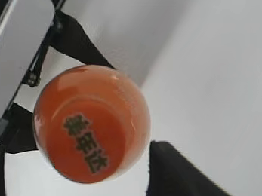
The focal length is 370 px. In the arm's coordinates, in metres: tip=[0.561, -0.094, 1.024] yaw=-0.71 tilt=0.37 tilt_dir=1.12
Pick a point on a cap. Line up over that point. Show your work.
Cap: at (92, 124)
Going straight down, the gripper lands at: (78, 170)
Offset right in the image ≈ 0.005 m
Offset up in the image ≈ 0.016 m
Image right, in the arm's axes = (cos(yaw), sin(yaw)) = (cos(-0.71), sin(-0.71)) = (0.758, -0.652)
Image up, in the arm's axes = (-sin(yaw), cos(yaw)) = (0.652, 0.758)
Move = offset right * image right + offset up * image up = 0.005 * (0.758, -0.652) + 0.016 * (0.652, 0.758) = (0.014, 0.009) m
Target = tip + move = (0.561, -0.094) + (0.014, 0.009) = (0.575, -0.085) m
Length of the move = sqrt(0.014^2 + 0.009^2) = 0.017 m
Already lined up (within 0.02 m)? 0.017 < 0.02, so yes
